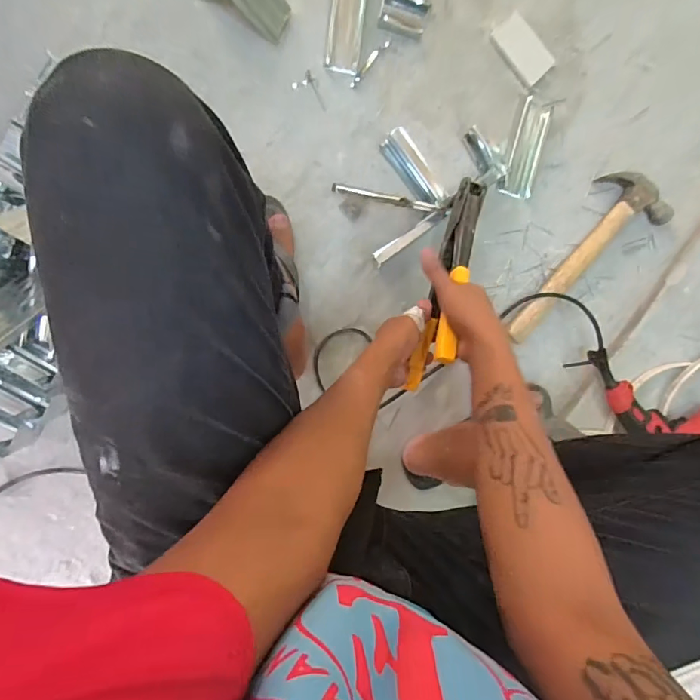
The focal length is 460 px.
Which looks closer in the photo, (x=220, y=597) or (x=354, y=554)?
(x=220, y=597)

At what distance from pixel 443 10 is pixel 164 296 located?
654 millimetres

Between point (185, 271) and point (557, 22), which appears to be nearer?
point (185, 271)

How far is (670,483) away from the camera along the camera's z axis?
40.2 centimetres

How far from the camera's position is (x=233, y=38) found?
63.5cm

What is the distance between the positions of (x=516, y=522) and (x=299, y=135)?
57.2 cm

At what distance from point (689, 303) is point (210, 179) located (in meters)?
0.77

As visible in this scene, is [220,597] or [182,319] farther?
[182,319]

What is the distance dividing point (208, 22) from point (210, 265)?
1.853ft

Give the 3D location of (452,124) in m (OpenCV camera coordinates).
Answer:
(0.153, -0.335, 0.679)

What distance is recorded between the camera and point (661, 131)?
0.72 metres

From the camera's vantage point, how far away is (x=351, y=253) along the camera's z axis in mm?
701

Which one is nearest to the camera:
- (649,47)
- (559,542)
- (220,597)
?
(220,597)

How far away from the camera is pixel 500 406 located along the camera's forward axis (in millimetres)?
427

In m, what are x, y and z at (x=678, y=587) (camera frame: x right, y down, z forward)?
(0.274, 0.199, 0.382)

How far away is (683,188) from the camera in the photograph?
2.360 feet

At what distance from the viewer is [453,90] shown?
675mm

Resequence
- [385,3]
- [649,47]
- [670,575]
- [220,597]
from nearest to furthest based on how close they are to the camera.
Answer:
[220,597]
[670,575]
[385,3]
[649,47]

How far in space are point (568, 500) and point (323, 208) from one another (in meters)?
0.50

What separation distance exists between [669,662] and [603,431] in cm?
39.3

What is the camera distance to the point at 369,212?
2.249 feet

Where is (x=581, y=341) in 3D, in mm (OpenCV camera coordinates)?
(376, -14, 745)

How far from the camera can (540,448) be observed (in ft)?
1.30
